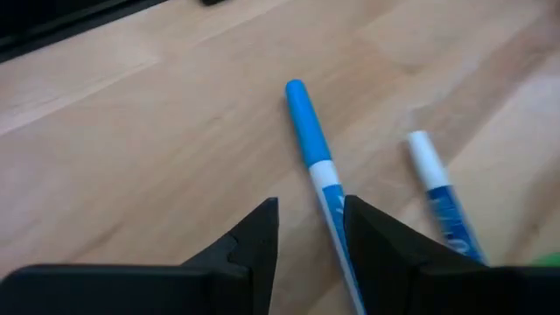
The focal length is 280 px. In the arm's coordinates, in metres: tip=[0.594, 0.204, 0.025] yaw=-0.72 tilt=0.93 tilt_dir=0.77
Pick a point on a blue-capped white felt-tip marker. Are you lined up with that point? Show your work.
Blue-capped white felt-tip marker: pixel (317, 171)
Spot straight below the gripper: (309, 206)
Gap right in the picture ≈ 0.001 m
Gap up in the picture ≈ 0.011 m
Picture right, in the arm's axes = (cos(yaw), sin(yaw)) = (cos(-0.72), sin(-0.72)) = (0.752, -0.659)
Picture up, in the arm's axes = (-sin(yaw), cos(yaw)) = (0.659, 0.752)
Move = gap right × picture right + gap up × picture up = 0.001 × (0.752, -0.659) + 0.011 × (0.659, 0.752) = (0.008, 0.008) m
Target = tip + move = (0.594, 0.204) + (0.008, 0.008) = (0.602, 0.212) m
Distance to move = √(0.008² + 0.008²) = 0.011 m
Lined up (within 0.02 m)? 0.011 < 0.02, so yes
